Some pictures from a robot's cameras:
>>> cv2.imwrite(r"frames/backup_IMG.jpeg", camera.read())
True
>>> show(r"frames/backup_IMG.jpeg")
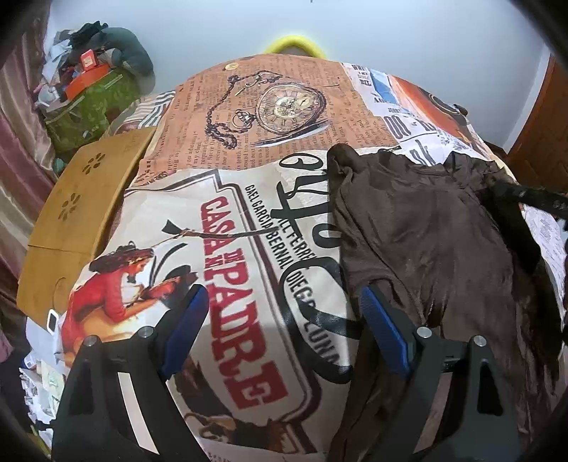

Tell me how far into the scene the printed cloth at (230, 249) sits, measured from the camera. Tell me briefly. Depth: 8.4 in.
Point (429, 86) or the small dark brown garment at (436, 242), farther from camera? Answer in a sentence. It would be point (429, 86).
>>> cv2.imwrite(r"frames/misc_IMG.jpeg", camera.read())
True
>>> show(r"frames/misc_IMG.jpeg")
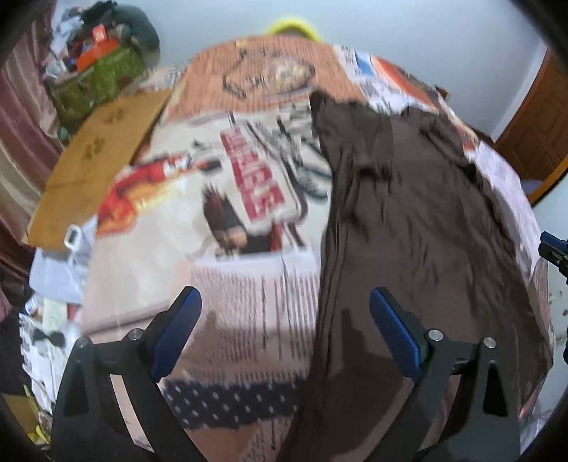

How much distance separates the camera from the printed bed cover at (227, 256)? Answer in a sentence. That's 7.6 in.
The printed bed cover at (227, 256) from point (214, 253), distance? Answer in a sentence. They're about 0.5 in apart.
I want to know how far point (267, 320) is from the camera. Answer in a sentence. The depth is 6.2 in.
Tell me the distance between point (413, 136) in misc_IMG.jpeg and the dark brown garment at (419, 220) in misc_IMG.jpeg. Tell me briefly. Looks like 5.6 in.
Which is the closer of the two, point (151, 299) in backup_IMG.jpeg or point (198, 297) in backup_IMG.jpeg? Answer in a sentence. Point (198, 297) in backup_IMG.jpeg is closer.
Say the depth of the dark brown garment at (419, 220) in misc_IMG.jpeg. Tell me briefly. Somewhere near 7.3 in.
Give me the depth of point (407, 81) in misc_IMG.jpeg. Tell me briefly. Approximately 18.0 in.
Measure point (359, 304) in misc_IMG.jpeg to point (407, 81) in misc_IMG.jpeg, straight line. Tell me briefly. Just about 25.9 in.
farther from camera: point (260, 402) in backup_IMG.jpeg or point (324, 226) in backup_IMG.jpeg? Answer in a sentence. Point (324, 226) in backup_IMG.jpeg is the more distant one.
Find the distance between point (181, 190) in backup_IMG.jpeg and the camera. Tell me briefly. 10.9 in.
